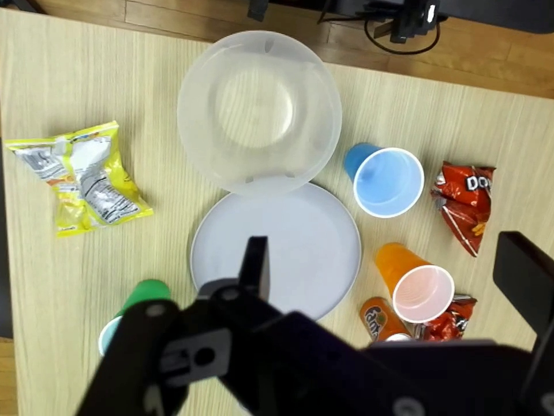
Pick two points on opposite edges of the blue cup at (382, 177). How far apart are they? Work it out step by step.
True size: about 9.8 cm
Edge pixels: (376, 217), (388, 148)
Size in pixels = sqrt((388 - 376)^2 + (217 - 148)^2) = 70 px
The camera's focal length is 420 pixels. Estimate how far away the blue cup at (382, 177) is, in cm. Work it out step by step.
Distance from the camera = focal length * true size / size in pixels = 420 * 9.8 / 70 = 58.8 cm
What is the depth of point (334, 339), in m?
0.090
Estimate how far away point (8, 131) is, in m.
0.549
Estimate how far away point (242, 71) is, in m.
0.566
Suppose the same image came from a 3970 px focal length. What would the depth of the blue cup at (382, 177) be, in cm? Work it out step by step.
Distance from the camera = focal length * true size / size in pixels = 3970 * 9.8 / 70 = 555.8 cm
